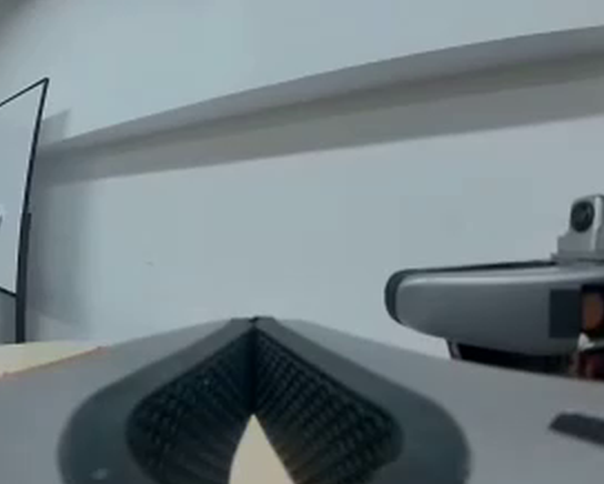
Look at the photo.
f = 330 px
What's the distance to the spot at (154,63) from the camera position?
980 millimeters.
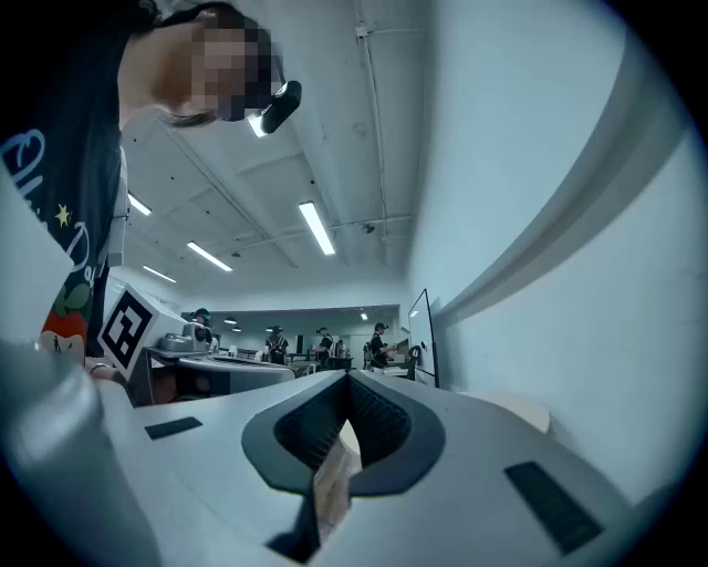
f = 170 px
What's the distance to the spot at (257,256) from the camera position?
4137 millimeters.
